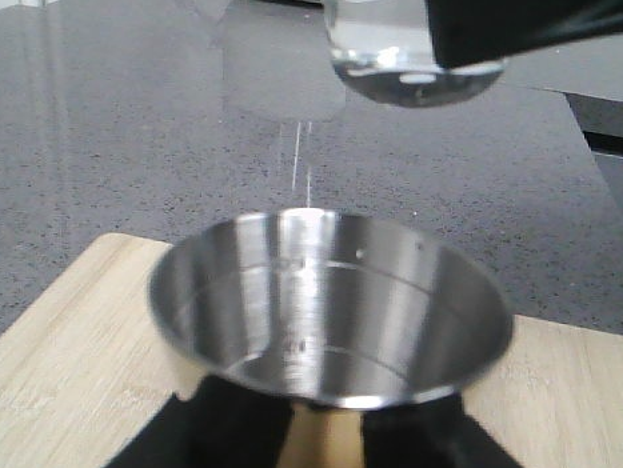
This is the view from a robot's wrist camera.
The 3D distance between the surface at <164, 150> and the jigger at <331, 308> comes to 0.381 meters.
The direct distance between the surface at <467, 226> and the surface at <124, 320> works out to 0.235 meters.
The image puts the surface at <164, 150> at a depth of 0.469 meters.
Measured point to point, the surface at <367, 220> and the surface at <487, 244> are 0.315 meters apart.
distance from the surface at <95, 91> to the surface at <88, 303> is roughly 0.319 meters
The distance between the camera and the jigger at <331, 308> comes out to 0.111 meters.
